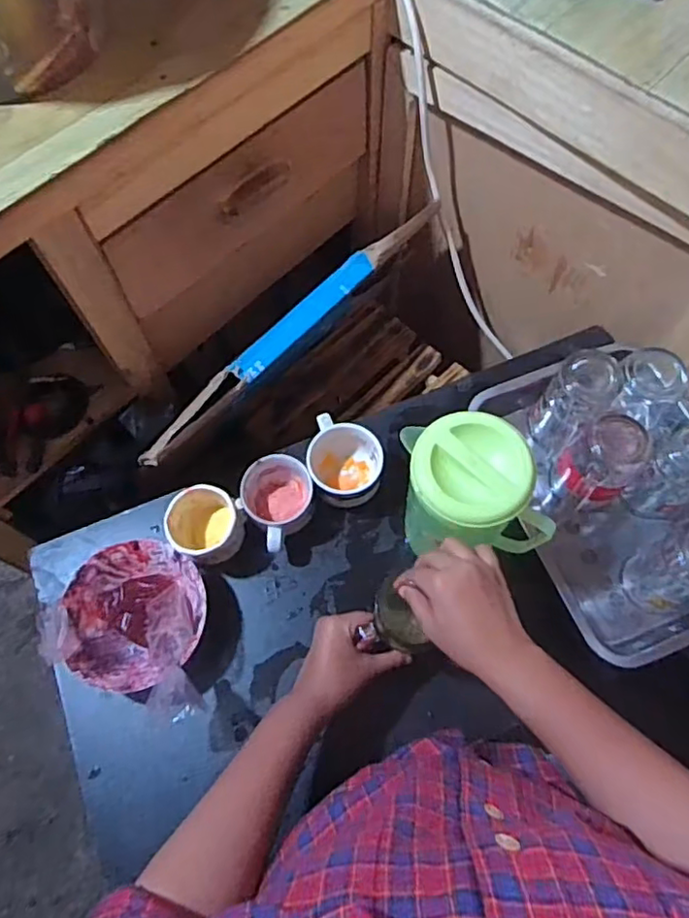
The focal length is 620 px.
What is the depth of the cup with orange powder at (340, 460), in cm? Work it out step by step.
Edges: (329, 413), (329, 504)
True size ≈ 10.6 cm
Apparent size = 504 − 413 = 91 px
Depth = focal length × true size / apparent size = 620 × 10.6 / 91 = 72.2 cm
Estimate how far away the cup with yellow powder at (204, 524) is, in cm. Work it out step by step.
Edges: (163, 524), (245, 524)
True size ≈ 9.1 cm
Apparent size = 245 − 163 = 82 px
Depth = focal length × true size / apparent size = 620 × 9.1 / 82 = 68.8 cm
